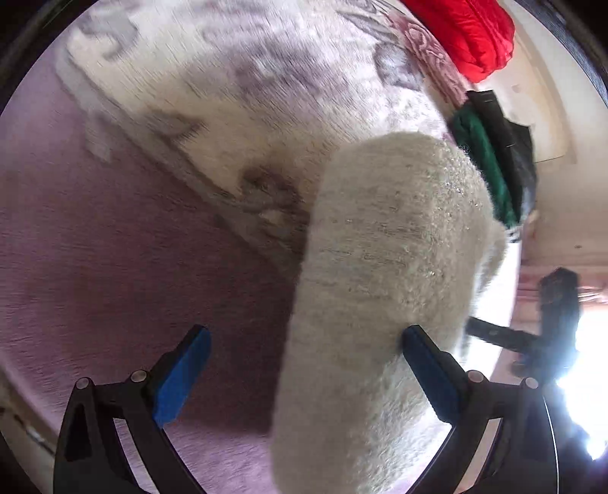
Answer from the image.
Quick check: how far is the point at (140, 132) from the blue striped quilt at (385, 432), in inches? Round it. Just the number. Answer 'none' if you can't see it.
none

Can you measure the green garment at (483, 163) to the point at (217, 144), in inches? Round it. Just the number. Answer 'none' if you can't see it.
18

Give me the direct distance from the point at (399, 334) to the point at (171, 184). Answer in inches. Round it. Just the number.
6

